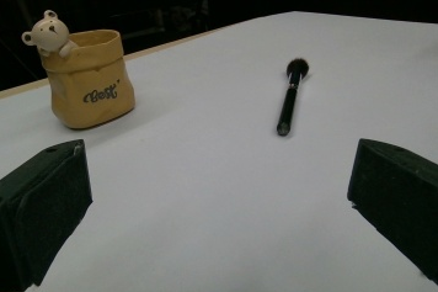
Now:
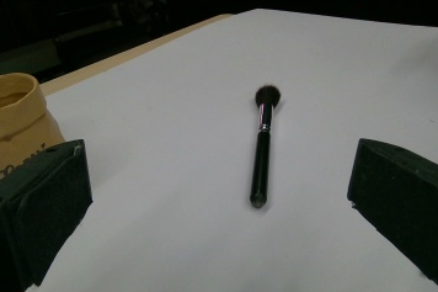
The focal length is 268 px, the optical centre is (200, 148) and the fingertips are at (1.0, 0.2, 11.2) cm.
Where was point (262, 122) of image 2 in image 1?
[290, 83]
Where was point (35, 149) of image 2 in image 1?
[112, 82]
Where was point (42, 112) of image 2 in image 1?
[120, 55]
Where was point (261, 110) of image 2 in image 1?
[290, 75]
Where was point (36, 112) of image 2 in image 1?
[117, 54]
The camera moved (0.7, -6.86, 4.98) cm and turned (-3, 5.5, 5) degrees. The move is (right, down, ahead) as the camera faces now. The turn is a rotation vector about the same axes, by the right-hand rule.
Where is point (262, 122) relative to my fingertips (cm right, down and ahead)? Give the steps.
In image 1: (290, 83)
Lens distortion: small
Corrected for the turn = (290, 83) rotated by (3, -5.5, -5) degrees = (257, 63)
Disparity in y = 63 - 122 = -59 px
Pixels from centre = 63 - 148 = -85 px
Depth = (focal length * move down - pixels from centre * move ahead) / disparity = (268 * (-6.86) - (-85) * 4.98) / (-59) = (-1838.48 - (-423.3)) / (-59) = -1415.18 / (-59) = 24.0 cm
Right of the camera = (x - centre x) * depth / focal length = (262 - 200) * 24.0 / 268 = 5.6 cm
Down from the camera = (y - centre y) * depth / focal length = (122 - 148) * 24.0 / 268 = -2.3 cm
From the fingertips = (right, down, depth) - fingertips = (5.6, -2.3, 24.0) - (1.0, 0.2, 11.2) = (4.6, -2.5, 12.8) cm
Between the fingers? no
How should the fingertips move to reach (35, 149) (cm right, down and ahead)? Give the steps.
In image 1: (112, 82)
Lens distortion: small
Corrected for the turn = (112, 82) rotated by (3, -5.5, -5) degrees = (75, 74)
Disparity in y = 74 - 149 = -75 px
Pixels from centre = 74 - 148 = -74 px
Depth = (focal length * move down - pixels from centre * move ahead) / disparity = (268 * (-6.86) - (-74) * 4.98) / (-75) = (-1838.48 - (-368.52)) / (-75) = -1469.96 / (-75) = 19.6 cm
Right of the camera = (x - centre x) * depth / focal length = (35 - 200) * 19.6 / 268 = -12.1 cm
Down from the camera = (y - centre y) * depth / focal length = (149 - 148) * 19.6 / 268 = 0.1 cm
From the fingertips = (right, down, depth) - fingertips = (-12.1, 0.1, 19.6) - (1.0, 0.2, 11.2) = (-13.1, -0.1, 8.4) cm
Between the fingers? no
